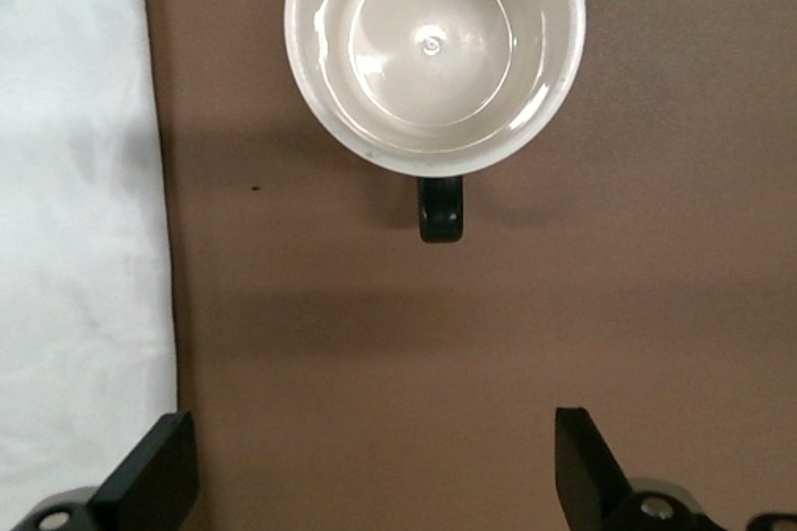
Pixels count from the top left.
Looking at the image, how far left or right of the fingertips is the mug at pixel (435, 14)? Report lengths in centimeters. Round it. Right by 2 centimeters
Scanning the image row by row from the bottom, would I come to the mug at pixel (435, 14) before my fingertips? No
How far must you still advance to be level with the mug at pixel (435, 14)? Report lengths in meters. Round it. ~0.11 meters
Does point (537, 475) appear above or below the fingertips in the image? Below
